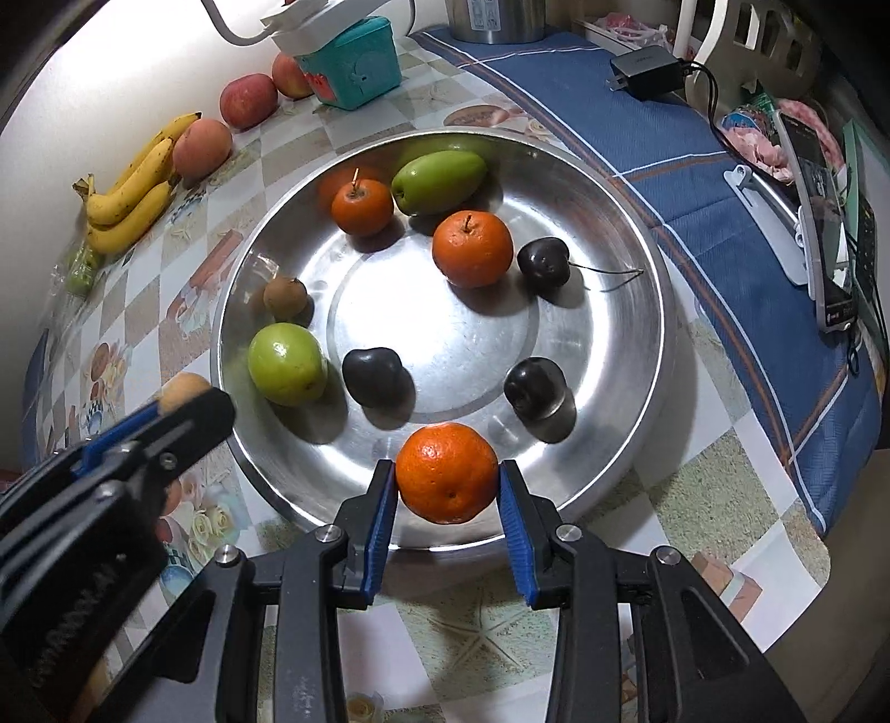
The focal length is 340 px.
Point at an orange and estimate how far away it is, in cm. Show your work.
Position in the image: (446, 468)
Edge pixels: (395, 475), (497, 470)
Span in the image = sqrt((497 - 395)^2 + (475 - 470)^2) = 102 px
Real span ≈ 3.4 cm
Depth = focal length * real span / span in the image = 340 * 3.4 / 102 = 11.3 cm
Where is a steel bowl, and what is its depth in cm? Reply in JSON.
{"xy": [378, 292], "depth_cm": 18.4}
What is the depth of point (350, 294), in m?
0.19
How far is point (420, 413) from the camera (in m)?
0.16
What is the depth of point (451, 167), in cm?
16.2
